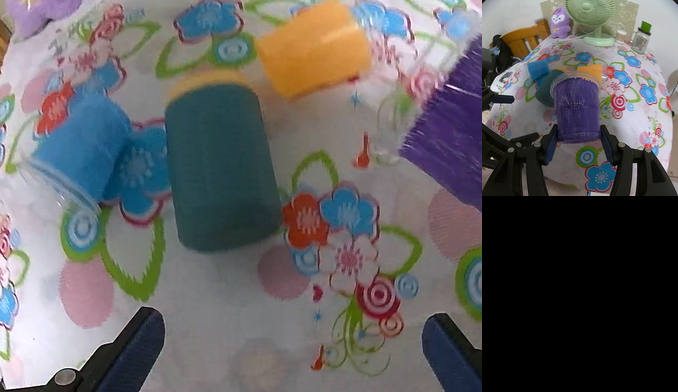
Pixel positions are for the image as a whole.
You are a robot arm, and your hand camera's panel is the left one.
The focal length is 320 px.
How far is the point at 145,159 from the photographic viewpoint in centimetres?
25.6

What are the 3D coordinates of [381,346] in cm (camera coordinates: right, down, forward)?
(9.0, 9.9, 17.7)

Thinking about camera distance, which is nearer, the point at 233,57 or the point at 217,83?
the point at 217,83

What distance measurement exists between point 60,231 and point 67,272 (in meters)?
0.037

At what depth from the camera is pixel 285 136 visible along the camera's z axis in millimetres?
241

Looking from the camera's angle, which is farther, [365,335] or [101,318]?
[101,318]

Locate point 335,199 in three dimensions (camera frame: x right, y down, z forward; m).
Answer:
(0.066, 0.002, 0.217)

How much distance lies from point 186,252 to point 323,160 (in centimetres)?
12.1

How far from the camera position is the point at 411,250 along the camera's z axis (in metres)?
0.195

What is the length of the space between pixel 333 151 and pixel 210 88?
10.2 centimetres

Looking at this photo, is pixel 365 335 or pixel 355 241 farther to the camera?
pixel 355 241

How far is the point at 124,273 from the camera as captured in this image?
0.226 meters

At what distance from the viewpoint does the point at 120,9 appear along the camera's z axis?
13.88 inches

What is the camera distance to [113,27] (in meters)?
0.338

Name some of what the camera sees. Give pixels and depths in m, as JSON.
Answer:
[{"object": "dark teal cup", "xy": [221, 165], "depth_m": 0.183}, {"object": "floral tablecloth", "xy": [236, 325], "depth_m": 0.199}, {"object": "orange cup", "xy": [314, 50], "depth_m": 0.203}, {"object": "blue cup", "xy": [81, 148], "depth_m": 0.205}]

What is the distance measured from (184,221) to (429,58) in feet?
0.884

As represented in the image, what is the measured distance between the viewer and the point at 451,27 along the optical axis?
0.263 m

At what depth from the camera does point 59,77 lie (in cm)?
32.4
